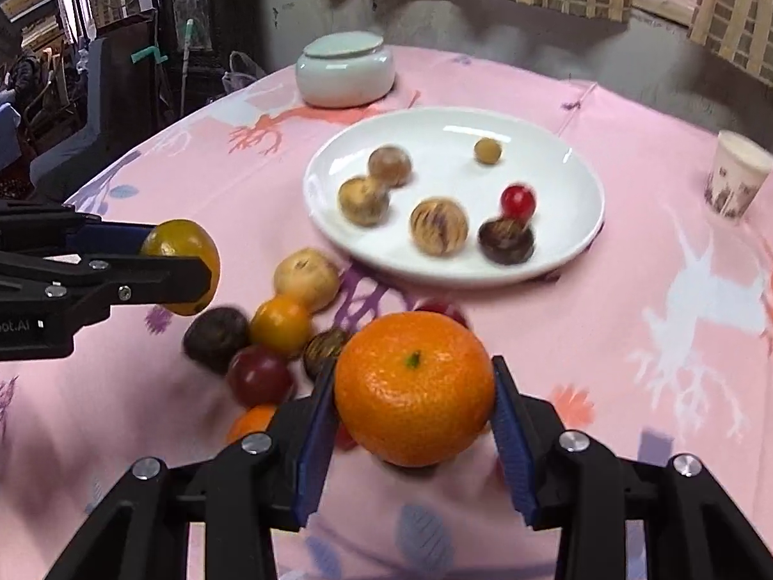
Is the bright orange mandarin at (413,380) less broad than 1.8 cm? True or false?
Answer:
false
Relative to the photo, should the bright orange mandarin be pushed down or up so it arrives at the red cherry tomato at (519,198)?
Answer:
up
Down or up in the picture: which way must the bright orange mandarin go to end up at the white plate at (438,137)?
Answer:
up
